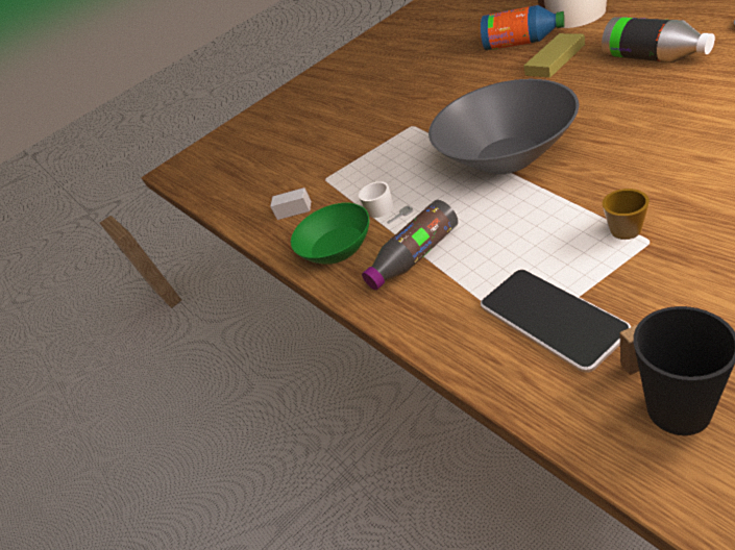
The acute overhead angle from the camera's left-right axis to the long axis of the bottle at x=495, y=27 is 19°.
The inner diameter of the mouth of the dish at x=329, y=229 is 12 cm.
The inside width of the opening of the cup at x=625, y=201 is 4 cm.
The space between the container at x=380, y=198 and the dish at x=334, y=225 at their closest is 1 cm.
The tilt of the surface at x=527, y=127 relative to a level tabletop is 44°.
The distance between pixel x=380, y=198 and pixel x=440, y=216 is 13 cm.
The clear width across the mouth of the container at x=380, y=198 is 4 cm.
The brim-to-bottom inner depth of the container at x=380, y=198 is 3 cm.
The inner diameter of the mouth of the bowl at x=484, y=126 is 21 cm.
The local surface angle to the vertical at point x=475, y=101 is 37°.
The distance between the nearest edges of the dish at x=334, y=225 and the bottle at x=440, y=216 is 5 cm.
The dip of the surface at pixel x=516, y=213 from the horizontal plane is 0°.
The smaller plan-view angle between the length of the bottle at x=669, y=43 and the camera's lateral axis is 49°.
